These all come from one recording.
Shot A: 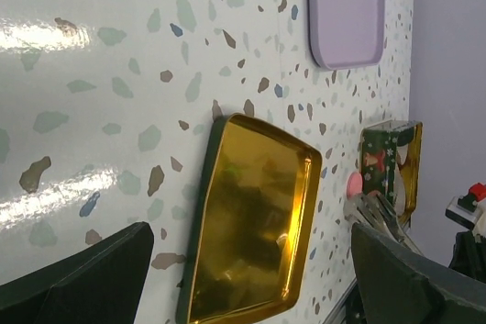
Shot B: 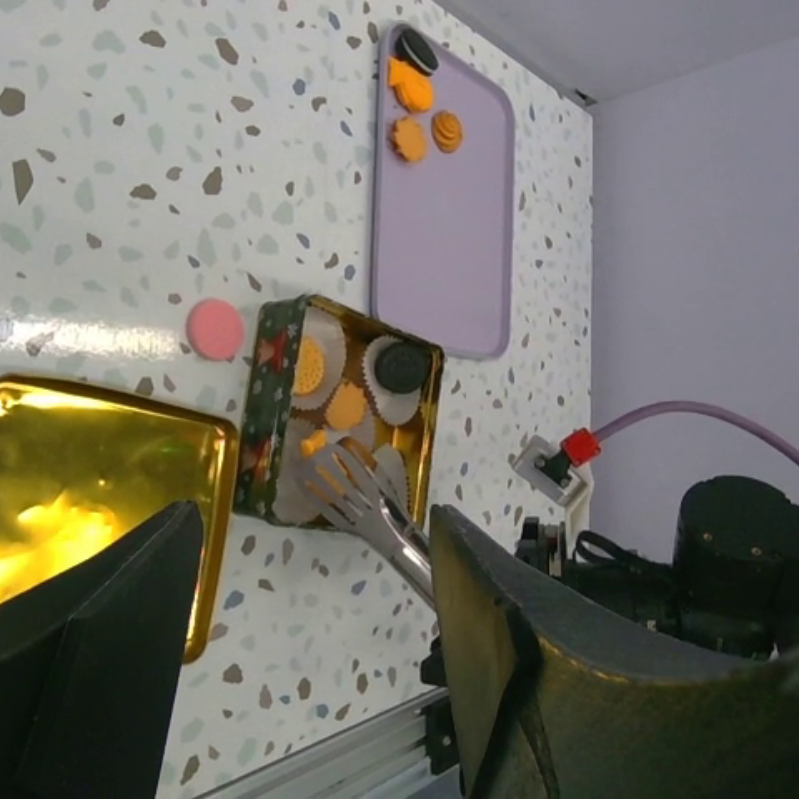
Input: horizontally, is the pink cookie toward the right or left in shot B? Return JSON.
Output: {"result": "left"}
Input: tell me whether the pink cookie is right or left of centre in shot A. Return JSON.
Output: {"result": "right"}
